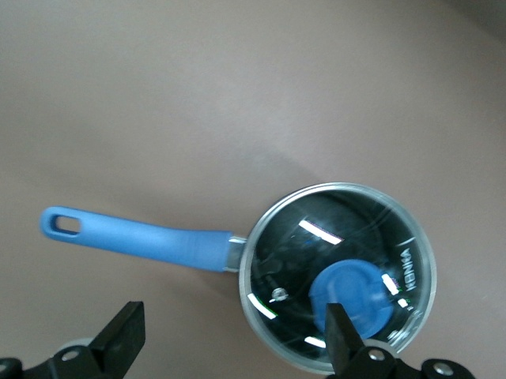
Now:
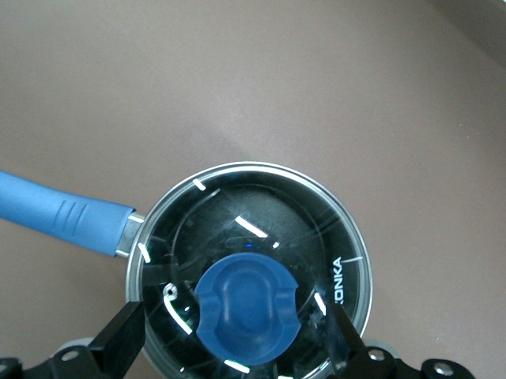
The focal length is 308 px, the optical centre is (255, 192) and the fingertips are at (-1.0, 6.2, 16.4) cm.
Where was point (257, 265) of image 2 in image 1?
[352, 268]
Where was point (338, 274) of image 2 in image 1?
[407, 262]
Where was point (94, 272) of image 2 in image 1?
[192, 284]
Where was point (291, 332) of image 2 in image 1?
[385, 312]
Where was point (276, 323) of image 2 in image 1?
[372, 307]
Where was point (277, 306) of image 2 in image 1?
[370, 295]
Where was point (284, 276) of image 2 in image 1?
[372, 274]
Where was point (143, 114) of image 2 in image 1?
[209, 146]
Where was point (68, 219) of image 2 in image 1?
[188, 250]
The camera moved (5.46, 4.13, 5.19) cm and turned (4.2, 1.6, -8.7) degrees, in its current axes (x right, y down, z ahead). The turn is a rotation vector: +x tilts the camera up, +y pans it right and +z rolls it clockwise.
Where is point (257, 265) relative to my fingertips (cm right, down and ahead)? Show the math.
In image 1: (352, 268)
Lens distortion: small
Without the rotation = (352, 268) rotated by (-4.2, -1.6, 8.7) degrees = (330, 305)
Parallax in x = 330 - 257 = 73 px
Pixels from centre = 330 - 255 = 75 px
Depth = (focal length · move right - pixels from centre · move ahead) / parallax = (308 · 5.46 - 75 · 5.19) / 73 = (1681.68 - 389.25) / 73 = 1292.43 / 73 = 17.7 cm
Right of the camera = (x - centre x) · depth / focal length = (257 - 255) · 17.7 / 308 = 0.1 cm
Down from the camera = (y - centre y) · depth / focal length = (265 - 192) · 17.7 / 308 = 4.2 cm
From the fingertips = (right, down, depth) - fingertips = (0.1, 4.2, 17.7) - (-1.0, 6.2, 16.4) = (1.1, -2.0, 1.3) cm
Between the fingers? no
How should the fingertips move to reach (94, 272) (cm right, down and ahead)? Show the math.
In image 1: (192, 284)
Lens distortion: small
Without the rotation = (192, 284) rotated by (-4.2, -1.6, 8.7) degrees = (166, 298)
Parallax in x = 166 - 94 = 72 px
Pixels from centre = 166 - 255 = -89 px
Depth = (focal length · move right - pixels from centre · move ahead) / parallax = (308 · 5.46 - (-89) · 5.19) / 72 = (1681.68 - (-461.91)) / 72 = 2143.59 / 72 = 29.8 cm
Right of the camera ≈ -15.8 cm
Down from the camera ≈ 7.8 cm
From the fingertips = (right, down, depth) - fingertips = (-15.8, 7.8, 29.8) - (-1.0, 6.2, 16.4) = (-14.8, 1.6, 13.4) cm
Between the fingers? no
